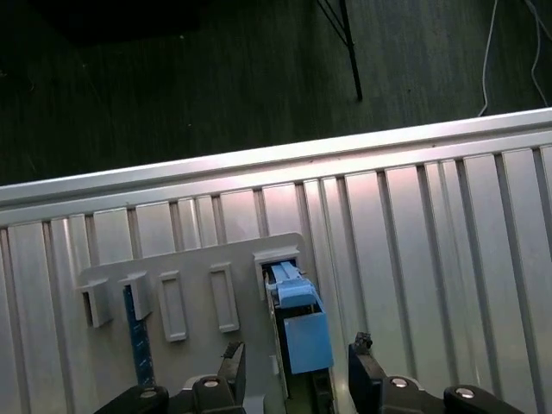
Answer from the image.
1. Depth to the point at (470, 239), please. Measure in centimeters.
32.7
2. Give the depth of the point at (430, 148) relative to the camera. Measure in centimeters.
32.8
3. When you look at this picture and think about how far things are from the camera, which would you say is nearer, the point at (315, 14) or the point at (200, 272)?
point at (200, 272)
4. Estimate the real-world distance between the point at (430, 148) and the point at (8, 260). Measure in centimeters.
41.0
